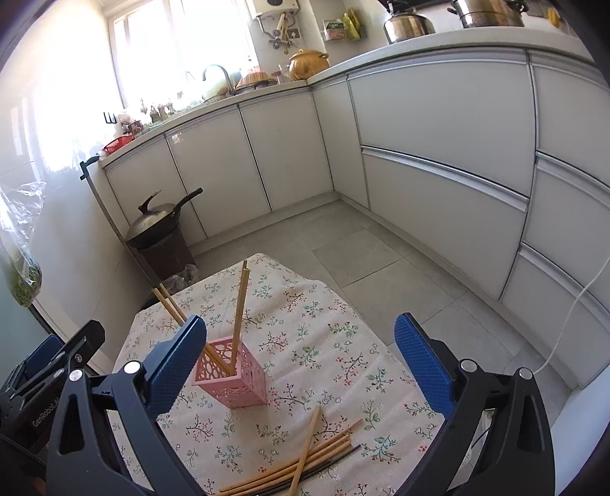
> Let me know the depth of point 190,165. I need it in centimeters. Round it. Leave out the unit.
106
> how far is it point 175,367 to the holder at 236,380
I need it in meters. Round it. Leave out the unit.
0.22
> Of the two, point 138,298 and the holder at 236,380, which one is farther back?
point 138,298
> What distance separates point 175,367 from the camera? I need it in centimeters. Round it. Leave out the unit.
7
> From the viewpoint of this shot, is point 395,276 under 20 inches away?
No
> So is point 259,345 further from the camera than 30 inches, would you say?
No
